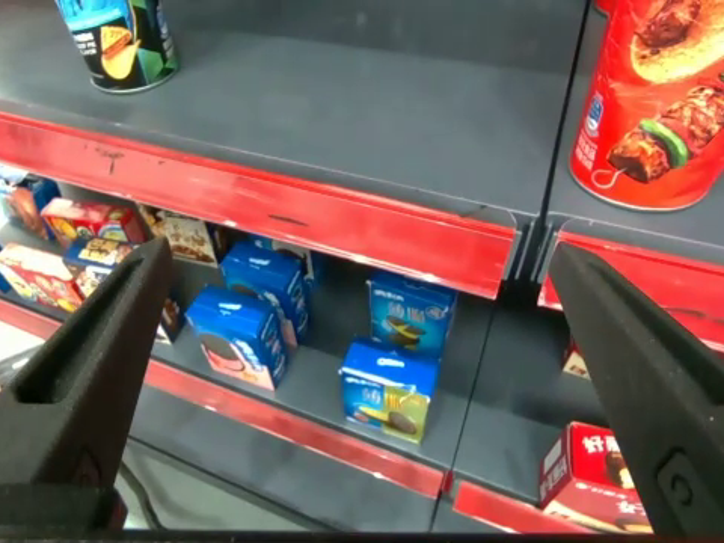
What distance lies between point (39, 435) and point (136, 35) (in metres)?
0.35

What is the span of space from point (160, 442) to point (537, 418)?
60.7 cm

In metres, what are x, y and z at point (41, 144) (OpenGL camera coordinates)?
(-0.230, 0.092, -0.339)

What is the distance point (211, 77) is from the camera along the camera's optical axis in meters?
0.37

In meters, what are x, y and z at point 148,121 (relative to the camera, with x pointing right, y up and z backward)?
(-0.152, 0.107, -0.343)

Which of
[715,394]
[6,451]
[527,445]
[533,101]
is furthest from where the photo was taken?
[527,445]

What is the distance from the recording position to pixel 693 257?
0.28 m

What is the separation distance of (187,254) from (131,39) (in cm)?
39.9

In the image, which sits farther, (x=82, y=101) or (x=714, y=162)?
(x=82, y=101)

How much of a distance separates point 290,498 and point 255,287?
0.37 meters

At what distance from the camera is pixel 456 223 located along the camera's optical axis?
290 mm

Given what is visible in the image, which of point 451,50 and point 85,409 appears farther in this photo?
point 451,50

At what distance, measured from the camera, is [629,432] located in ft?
0.32

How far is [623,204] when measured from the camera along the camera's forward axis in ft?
0.96

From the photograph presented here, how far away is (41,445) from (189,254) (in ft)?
2.19

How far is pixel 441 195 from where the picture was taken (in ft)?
0.98

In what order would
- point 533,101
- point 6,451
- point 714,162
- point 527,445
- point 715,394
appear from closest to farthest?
point 6,451 < point 715,394 < point 714,162 < point 533,101 < point 527,445

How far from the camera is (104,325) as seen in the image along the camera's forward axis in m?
0.09

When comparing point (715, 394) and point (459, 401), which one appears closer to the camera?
point (715, 394)

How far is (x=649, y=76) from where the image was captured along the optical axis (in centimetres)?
23.8

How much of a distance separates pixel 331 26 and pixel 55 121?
230 millimetres

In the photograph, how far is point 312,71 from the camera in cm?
37.5

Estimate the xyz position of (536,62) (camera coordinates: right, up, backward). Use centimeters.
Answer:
(12.9, 15.6, -37.6)
